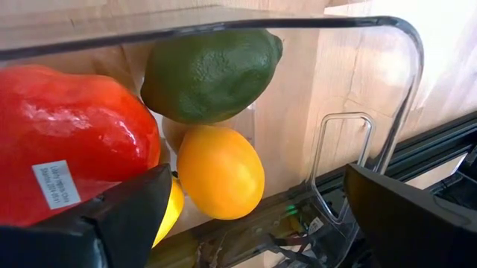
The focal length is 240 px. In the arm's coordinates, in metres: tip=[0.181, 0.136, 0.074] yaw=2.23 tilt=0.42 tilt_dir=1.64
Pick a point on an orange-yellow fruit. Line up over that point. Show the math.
Orange-yellow fruit: pixel (220, 171)
Where the gripper would land: (210, 98)
Offset right in the image: about -0.009 m, after correcting for the viewing angle (in raw pixels, the point is right of the landing spot)
Offset up in the image: about -0.027 m
Image right, in the arm's axes = (cos(yaw), sin(yaw)) = (cos(2.23), sin(2.23)) = (-0.612, 0.790)
Image up, in the arm's axes = (-sin(yaw), cos(yaw)) = (-0.790, -0.612)
Move = offset right * image right + offset up * image up = -0.009 * (-0.612, 0.790) + (-0.027) * (-0.790, -0.612) = (0.027, 0.009) m
Target = tip + move = (0.181, 0.136) + (0.027, 0.009) = (0.208, 0.145) m
Length of the move = sqrt(0.027^2 + 0.009^2) = 0.028 m
Lined up already (within 0.02 m)? 0.028 >= 0.02, so no
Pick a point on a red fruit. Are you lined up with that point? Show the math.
Red fruit: pixel (67, 141)
Where the gripper would land: (210, 98)
Offset right in the image: about -0.071 m
Offset up in the image: about 0.026 m, after correcting for the viewing angle (in raw pixels, the point is below the landing spot)
Image right, in the arm's axes = (cos(yaw), sin(yaw)) = (cos(2.23), sin(2.23)) = (-0.612, 0.790)
Image up, in the arm's axes = (-sin(yaw), cos(yaw)) = (-0.790, -0.612)
Move = offset right * image right + offset up * image up = -0.071 * (-0.612, 0.790) + 0.026 * (-0.790, -0.612) = (0.023, -0.072) m
Target = tip + move = (0.181, 0.136) + (0.023, -0.072) = (0.204, 0.064) m
Length of the move = sqrt(0.023^2 + (-0.072)^2) = 0.076 m
Lined up (within 0.02 m)? 0.076 >= 0.02, so no
